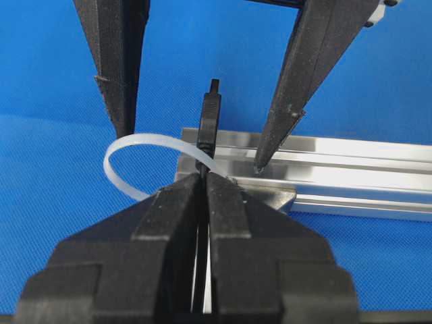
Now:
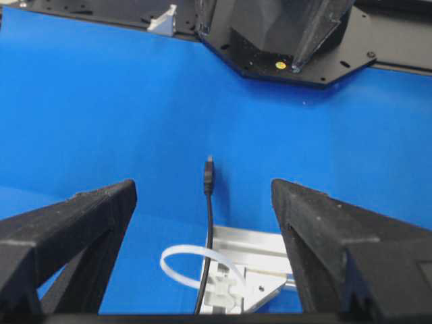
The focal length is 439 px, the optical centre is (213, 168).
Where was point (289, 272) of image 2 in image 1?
[299, 181]
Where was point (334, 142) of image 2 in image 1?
hidden
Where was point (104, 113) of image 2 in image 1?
[49, 12]
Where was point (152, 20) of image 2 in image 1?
out of view
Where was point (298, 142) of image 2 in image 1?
hidden
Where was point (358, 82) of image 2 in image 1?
out of view
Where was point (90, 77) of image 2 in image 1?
out of view
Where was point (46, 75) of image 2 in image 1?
out of view
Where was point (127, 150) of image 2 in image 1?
[79, 52]
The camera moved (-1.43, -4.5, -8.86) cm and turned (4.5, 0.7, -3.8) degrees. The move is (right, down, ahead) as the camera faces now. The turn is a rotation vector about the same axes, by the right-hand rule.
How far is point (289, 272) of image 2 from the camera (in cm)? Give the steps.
Same point in image 1: (299, 181)
Lens distortion: small
Corrected for the turn = (299, 181) rotated by (-4.5, -0.7, 3.8) degrees = (292, 221)
Disparity in y = 221 - 272 = -51 px
Pixels from centre = 221 - 168 = 53 px
Depth = (focal length * move down - pixels from centre * move ahead) / disparity = (439 * (-4.5) - 53 * (-8.86)) / (-51) = (-1975.5 - (-469.58)) / (-51) = -1505.92 / (-51) = 29.5 cm
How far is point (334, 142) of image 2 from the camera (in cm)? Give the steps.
Same point in image 1: hidden, so can't triangulate
Depth: about 41.8 cm
